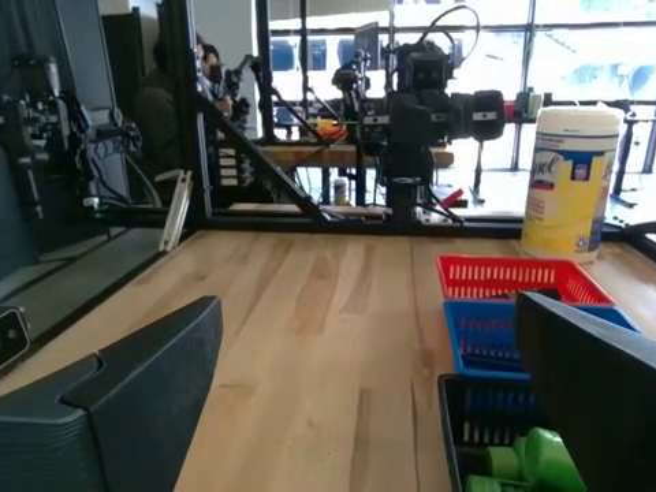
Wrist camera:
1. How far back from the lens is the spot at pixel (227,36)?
367.9 centimetres.
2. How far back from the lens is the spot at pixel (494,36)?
405.1 centimetres.
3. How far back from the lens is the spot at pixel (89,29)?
326.9 centimetres.
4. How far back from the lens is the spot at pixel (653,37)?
372.6 centimetres.
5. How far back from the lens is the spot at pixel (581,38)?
387.0 centimetres.
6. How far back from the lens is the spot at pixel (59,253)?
294.7 centimetres.
